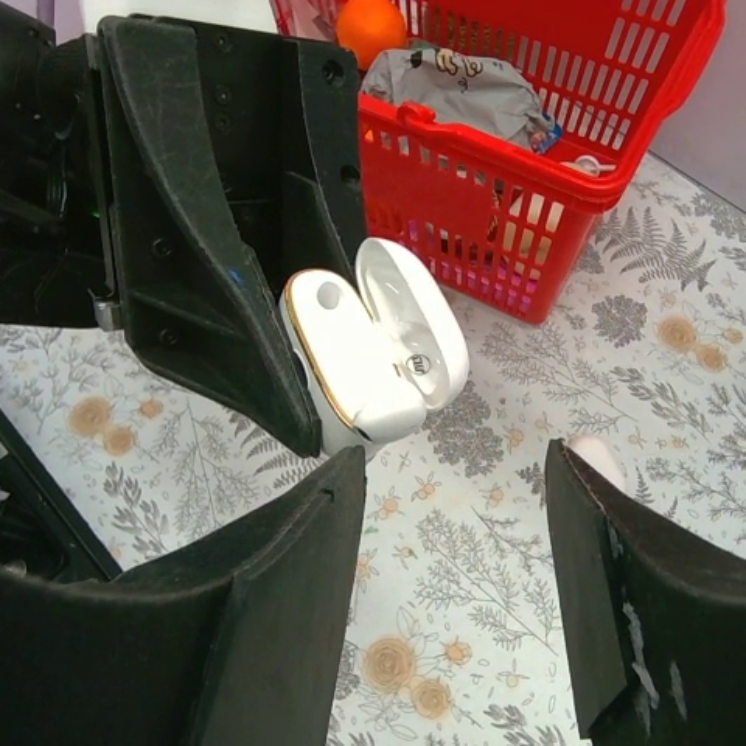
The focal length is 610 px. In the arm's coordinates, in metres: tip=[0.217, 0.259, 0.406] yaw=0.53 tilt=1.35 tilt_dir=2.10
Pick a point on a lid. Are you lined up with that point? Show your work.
Lid: at (406, 303)
Where the gripper would land if lowered vertically: (454, 624)
Gap right in the image ≈ -0.014 m
Gap up in the image ≈ 0.045 m
Image right, in the arm's axes = (cos(yaw), sin(yaw)) = (cos(0.53), sin(0.53)) = (0.863, 0.506)
Image up, in the arm's axes = (-sin(yaw), cos(yaw)) = (-0.506, 0.863)
Move = gap right * image right + gap up * image up = -0.014 * (0.863, 0.506) + 0.045 * (-0.506, 0.863) = (-0.035, 0.032) m
New position = tip + move = (0.217, 0.259) + (-0.035, 0.032) = (0.182, 0.291) m
Length of the move = sqrt((-0.035)^2 + 0.032^2) = 0.047 m
Lined up (within 0.02 m)? 0.047 >= 0.02, so no
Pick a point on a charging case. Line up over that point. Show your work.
Charging case: at (383, 350)
Where the gripper would land if lowered vertically: (454, 624)
Gap right in the image ≈ -0.020 m
Gap up in the image ≈ 0.035 m
Image right, in the arm's axes = (cos(yaw), sin(yaw)) = (cos(0.53), sin(0.53)) = (0.863, 0.506)
Image up, in the arm's axes = (-sin(yaw), cos(yaw)) = (-0.506, 0.863)
Move = gap right * image right + gap up * image up = -0.020 * (0.863, 0.506) + 0.035 * (-0.506, 0.863) = (-0.035, 0.020) m
New position = tip + move = (0.217, 0.259) + (-0.035, 0.020) = (0.182, 0.279) m
Length of the move = sqrt((-0.035)^2 + 0.020^2) = 0.040 m
Lined up to begin with (within 0.02 m)? 0.040 >= 0.02, so no
